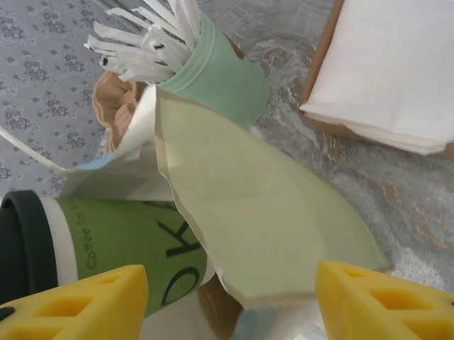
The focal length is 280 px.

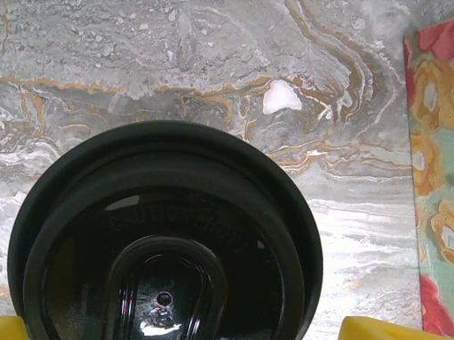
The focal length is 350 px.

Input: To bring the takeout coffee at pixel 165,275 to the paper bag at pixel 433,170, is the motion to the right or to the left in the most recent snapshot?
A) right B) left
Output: A
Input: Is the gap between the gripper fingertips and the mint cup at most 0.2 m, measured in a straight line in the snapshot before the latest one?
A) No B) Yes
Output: A
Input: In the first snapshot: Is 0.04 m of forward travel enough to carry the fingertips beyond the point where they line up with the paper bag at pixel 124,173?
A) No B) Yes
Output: A
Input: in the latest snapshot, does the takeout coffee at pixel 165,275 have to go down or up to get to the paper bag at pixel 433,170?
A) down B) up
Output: B
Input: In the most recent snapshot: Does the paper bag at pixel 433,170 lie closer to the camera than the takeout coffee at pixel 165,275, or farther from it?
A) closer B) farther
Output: B
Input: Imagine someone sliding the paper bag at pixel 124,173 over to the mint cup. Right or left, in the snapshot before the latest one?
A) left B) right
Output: B
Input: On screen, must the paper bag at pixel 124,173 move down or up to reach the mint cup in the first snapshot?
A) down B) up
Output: B
